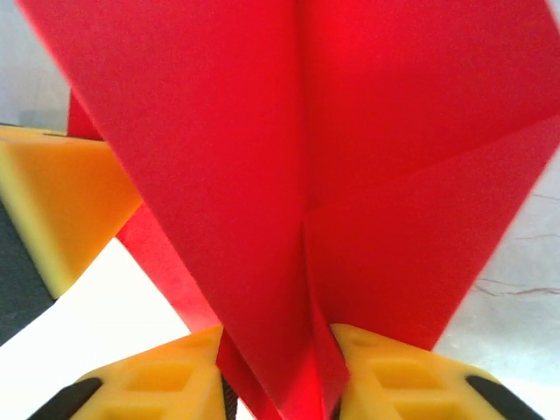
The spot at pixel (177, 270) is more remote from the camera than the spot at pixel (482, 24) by 47 mm.
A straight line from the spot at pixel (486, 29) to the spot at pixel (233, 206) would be 60 mm long.
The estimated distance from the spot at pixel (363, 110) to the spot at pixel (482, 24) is 27 mm.
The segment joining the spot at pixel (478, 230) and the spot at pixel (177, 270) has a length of 87 mm.
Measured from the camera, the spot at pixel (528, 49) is 65 mm away.
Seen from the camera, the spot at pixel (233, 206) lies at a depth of 68 mm.
